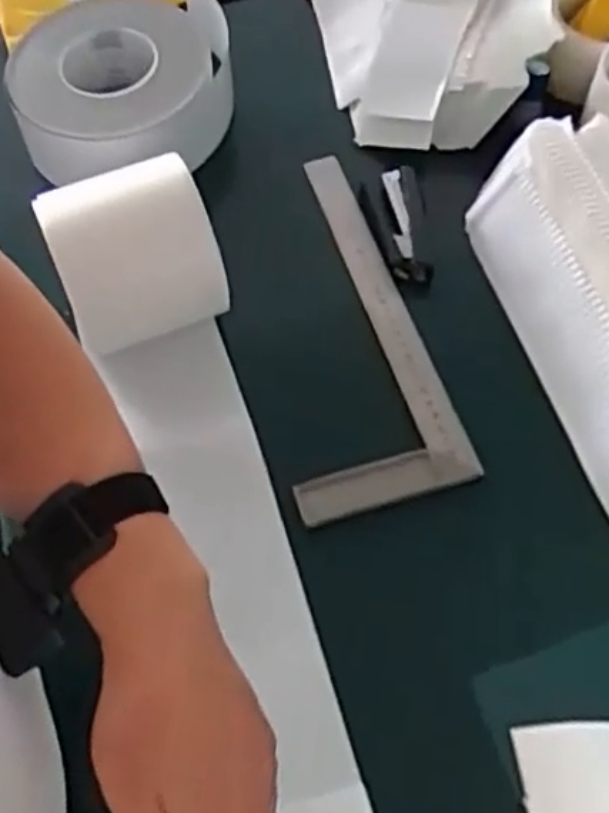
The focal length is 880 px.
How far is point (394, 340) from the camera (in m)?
0.648
